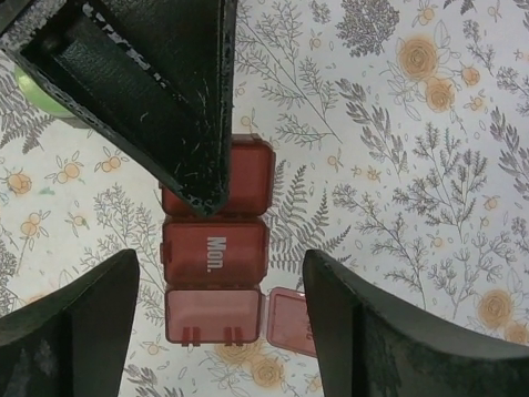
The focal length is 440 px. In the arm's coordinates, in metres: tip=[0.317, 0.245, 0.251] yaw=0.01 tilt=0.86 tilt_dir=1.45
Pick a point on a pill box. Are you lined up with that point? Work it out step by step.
Pill box: at (207, 252)
Going straight down, the gripper lands at: (213, 256)
Gap right in the image ≈ -0.002 m
Gap up in the image ≈ 0.001 m
Image right, in the arm's axes = (cos(yaw), sin(yaw)) = (cos(0.01), sin(0.01)) = (1.000, 0.010)
Image up, in the arm's axes = (-sin(yaw), cos(yaw)) = (-0.010, 1.000)
Move = gap right × image right + gap up × image up = -0.002 × (1.000, 0.010) + 0.001 × (-0.010, 1.000) = (-0.002, 0.001) m
Goal = tip + move = (0.317, 0.245) + (-0.002, 0.001) = (0.315, 0.246) m
Distance to move = √((-0.002)² + 0.001²) = 0.002 m
Lined up (within 0.02 m)? 0.002 < 0.02, so yes
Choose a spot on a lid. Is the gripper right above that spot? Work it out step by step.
Lid: at (202, 316)
Going straight down, the gripper lands at: (213, 256)
Gap right in the image ≈ -0.003 m
Gap up in the image ≈ -0.026 m
Image right, in the arm's axes = (cos(yaw), sin(yaw)) = (cos(0.01), sin(0.01)) = (1.000, 0.010)
Image up, in the arm's axes = (-sin(yaw), cos(yaw)) = (-0.010, 1.000)
Move = gap right × image right + gap up × image up = -0.003 × (1.000, 0.010) + (-0.026) × (-0.010, 1.000) = (-0.003, -0.026) m
Goal = tip + move = (0.317, 0.245) + (-0.003, -0.026) = (0.314, 0.219) m
Distance to move = √((-0.003)² + (-0.026)²) = 0.026 m
Lined up (within 0.02 m)? 0.026 ≥ 0.02, so no
